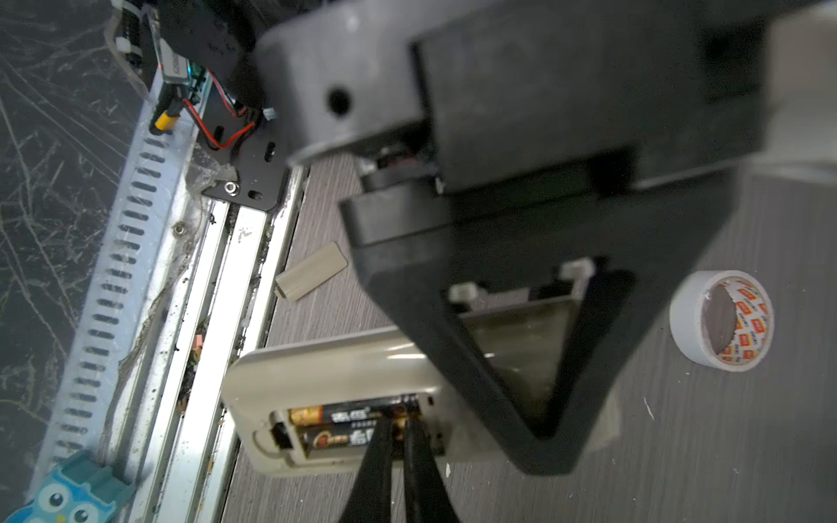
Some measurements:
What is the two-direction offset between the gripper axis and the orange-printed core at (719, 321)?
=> Right 0.344 meters / down 0.103 meters.
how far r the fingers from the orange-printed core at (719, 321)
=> 0.405 meters.
